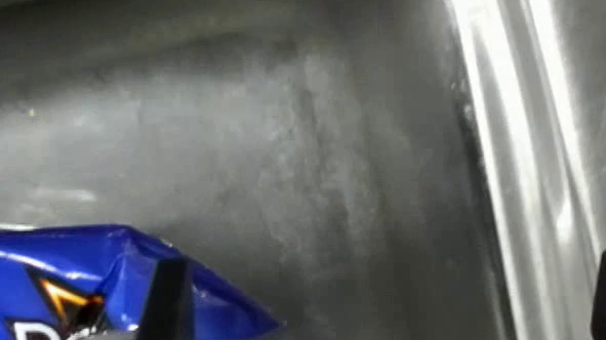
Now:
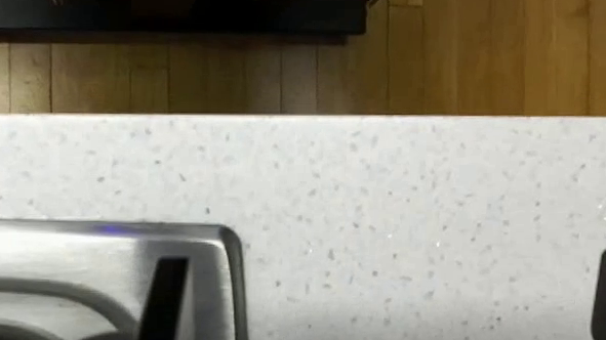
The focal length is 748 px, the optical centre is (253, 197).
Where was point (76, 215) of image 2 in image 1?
out of view
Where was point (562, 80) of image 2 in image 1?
out of view
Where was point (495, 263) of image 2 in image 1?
out of view
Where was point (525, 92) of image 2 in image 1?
out of view
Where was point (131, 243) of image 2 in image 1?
out of view
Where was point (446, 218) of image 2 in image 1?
out of view
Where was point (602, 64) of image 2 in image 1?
out of view
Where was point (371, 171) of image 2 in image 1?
out of view
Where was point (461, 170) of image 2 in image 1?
out of view
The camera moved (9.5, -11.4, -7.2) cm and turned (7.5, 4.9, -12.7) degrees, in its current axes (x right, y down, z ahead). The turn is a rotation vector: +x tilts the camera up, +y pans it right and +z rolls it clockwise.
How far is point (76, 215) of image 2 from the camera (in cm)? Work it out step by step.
In image 1: out of view, so can't triangulate
Depth ≈ 28.3 cm
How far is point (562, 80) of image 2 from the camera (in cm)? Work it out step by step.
In image 1: out of view, so can't triangulate
Depth ≈ 124.7 cm
